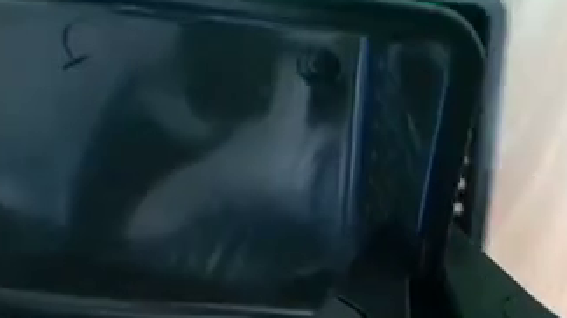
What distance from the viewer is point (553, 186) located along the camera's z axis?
0.192 metres

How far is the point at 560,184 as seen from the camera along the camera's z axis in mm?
192

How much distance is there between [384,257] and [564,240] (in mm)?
136

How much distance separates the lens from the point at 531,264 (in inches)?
7.64

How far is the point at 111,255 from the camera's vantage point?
0.533ft

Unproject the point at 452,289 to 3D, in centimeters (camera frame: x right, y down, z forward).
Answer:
(2.3, 1.7, 7.5)

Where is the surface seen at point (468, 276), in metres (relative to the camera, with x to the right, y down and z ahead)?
(0.026, 0.017, 0.078)

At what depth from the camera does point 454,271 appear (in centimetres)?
8.0

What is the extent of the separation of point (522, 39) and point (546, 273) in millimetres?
84

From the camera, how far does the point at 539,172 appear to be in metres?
0.192

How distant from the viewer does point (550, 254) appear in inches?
7.62

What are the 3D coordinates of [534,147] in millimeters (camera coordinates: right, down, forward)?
(88, -4, 192)

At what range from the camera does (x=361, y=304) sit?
0.071 meters

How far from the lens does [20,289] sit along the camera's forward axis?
0.166 m
